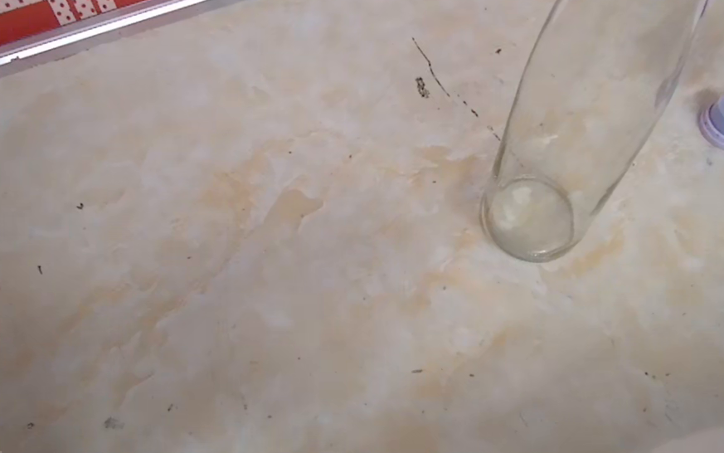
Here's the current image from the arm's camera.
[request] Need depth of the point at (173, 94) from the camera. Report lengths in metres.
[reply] about 0.452 metres
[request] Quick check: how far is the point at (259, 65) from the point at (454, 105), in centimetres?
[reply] about 15.8 centimetres
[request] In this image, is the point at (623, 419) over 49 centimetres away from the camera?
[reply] nope
